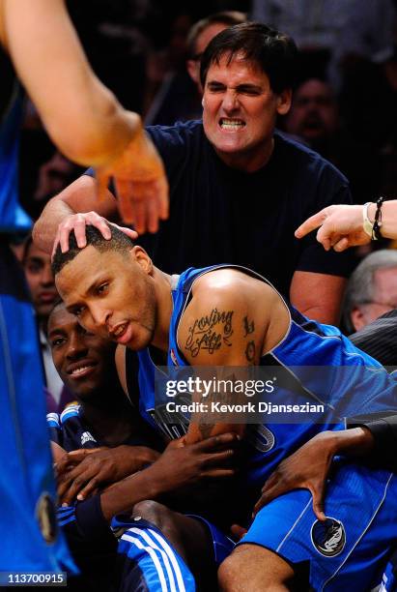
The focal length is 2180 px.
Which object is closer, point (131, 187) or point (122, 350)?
point (131, 187)

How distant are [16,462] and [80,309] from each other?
7.15 feet

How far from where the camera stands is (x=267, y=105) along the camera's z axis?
7383 mm

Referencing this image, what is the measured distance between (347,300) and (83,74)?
5056 millimetres

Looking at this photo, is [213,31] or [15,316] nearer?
[15,316]

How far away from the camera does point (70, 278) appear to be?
220 inches

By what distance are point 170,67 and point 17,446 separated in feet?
28.9

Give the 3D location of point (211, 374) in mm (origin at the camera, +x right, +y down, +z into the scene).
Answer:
(32, 198, 5477)

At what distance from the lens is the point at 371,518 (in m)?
5.54

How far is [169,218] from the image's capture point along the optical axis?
7402 millimetres

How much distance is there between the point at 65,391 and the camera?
26.0 ft

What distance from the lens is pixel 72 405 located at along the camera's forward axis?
7012mm

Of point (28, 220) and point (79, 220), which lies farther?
point (79, 220)

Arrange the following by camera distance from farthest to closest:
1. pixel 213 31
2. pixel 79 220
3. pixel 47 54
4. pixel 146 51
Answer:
1. pixel 146 51
2. pixel 213 31
3. pixel 79 220
4. pixel 47 54

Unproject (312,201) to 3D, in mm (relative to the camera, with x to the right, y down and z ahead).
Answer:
(385, -318, 7367)

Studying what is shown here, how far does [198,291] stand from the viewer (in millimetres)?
5590

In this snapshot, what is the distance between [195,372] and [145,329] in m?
0.22

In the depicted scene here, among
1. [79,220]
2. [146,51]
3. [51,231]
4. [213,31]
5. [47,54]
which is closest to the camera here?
[47,54]

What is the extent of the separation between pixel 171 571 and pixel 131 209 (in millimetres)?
1362

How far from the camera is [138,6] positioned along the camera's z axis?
43.4ft

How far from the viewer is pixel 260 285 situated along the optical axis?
18.6ft

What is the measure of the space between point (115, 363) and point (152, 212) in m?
2.67

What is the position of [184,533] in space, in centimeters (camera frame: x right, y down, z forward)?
(-3, 60, 551)
